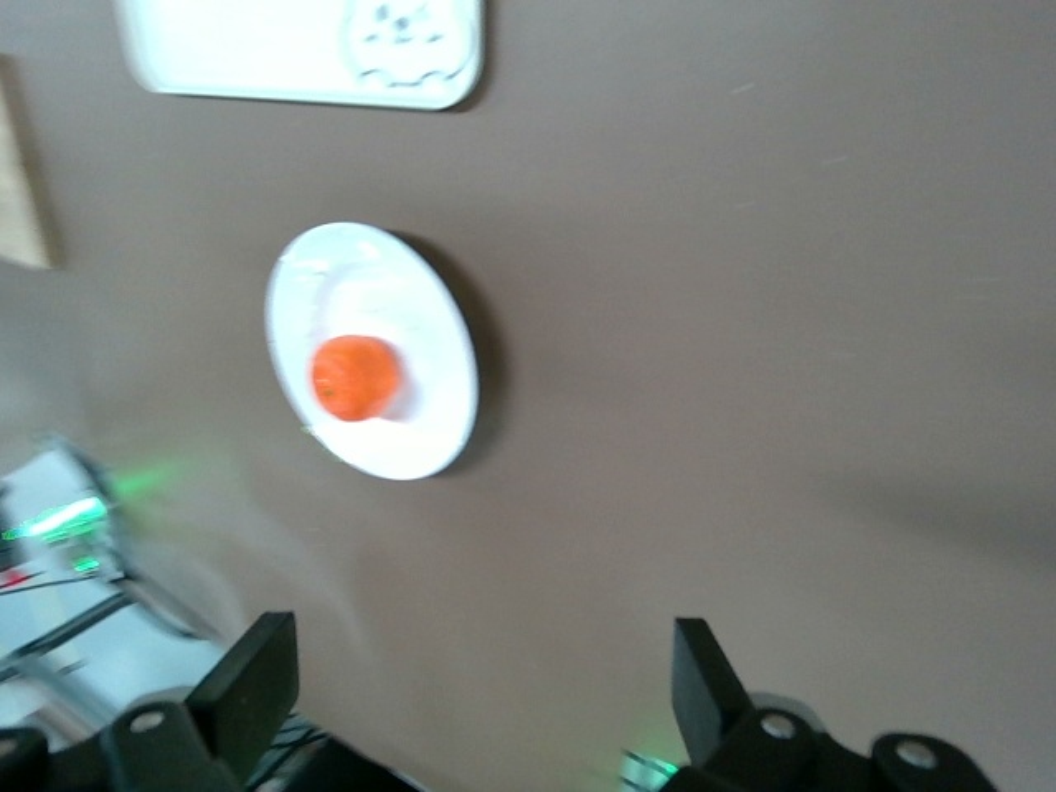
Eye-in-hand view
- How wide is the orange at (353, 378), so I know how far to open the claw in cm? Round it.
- 8 centimetres.
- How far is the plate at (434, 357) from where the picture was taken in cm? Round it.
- 53 centimetres.
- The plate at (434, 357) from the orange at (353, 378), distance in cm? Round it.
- 7 centimetres.
